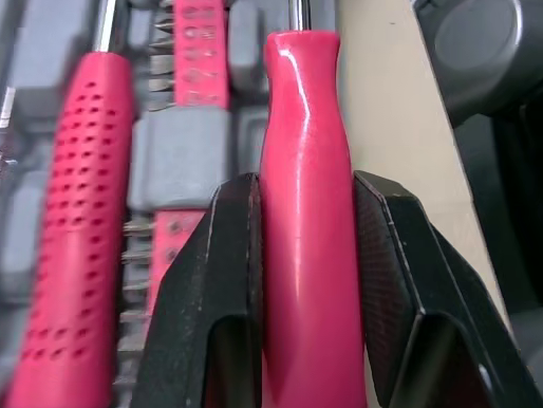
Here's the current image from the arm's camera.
- depth of the pink-handled driver at (72, 261)
- 9.7cm
- Estimate depth: the bit rows at (195, 38).
- 11.8cm
- Tell me the distance from the camera to pixel (109, 322).
- 9.7cm
